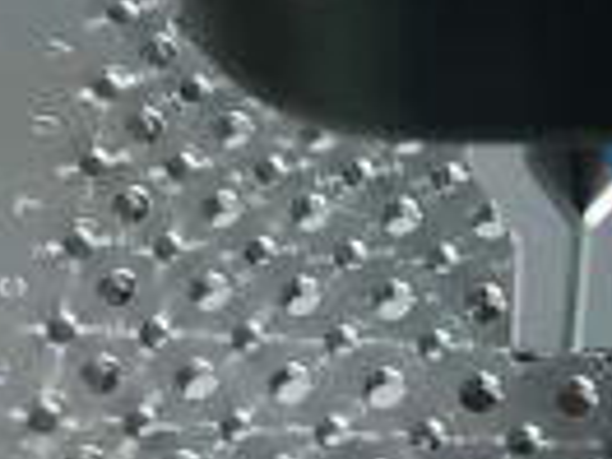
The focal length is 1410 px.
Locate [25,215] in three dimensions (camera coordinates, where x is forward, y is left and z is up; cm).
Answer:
(32.2, 6.2, 0.3)

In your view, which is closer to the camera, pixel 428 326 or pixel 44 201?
pixel 428 326

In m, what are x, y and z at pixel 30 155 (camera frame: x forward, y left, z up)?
(0.328, 0.062, 0.017)

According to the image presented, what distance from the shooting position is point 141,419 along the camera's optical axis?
0.30m

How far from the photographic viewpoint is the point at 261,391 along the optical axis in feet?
0.98

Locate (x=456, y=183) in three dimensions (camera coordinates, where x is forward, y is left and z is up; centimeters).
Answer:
(31.2, -3.3, 1.0)

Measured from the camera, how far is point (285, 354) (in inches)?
11.82

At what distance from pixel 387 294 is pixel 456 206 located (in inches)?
0.99

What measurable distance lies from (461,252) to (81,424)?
3.45 inches

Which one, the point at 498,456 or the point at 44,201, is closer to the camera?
the point at 498,456

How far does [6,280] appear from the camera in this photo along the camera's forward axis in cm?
31.6

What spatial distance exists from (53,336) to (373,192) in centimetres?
7.5

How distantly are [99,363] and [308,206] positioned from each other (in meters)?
0.06

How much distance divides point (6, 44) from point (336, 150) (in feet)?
0.27

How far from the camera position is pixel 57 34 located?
341 mm

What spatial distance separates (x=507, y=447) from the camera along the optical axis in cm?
28.6

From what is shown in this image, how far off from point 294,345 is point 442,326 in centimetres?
3.2

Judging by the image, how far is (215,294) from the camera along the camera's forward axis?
313mm

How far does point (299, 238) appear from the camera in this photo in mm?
311

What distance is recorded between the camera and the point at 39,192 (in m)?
0.32
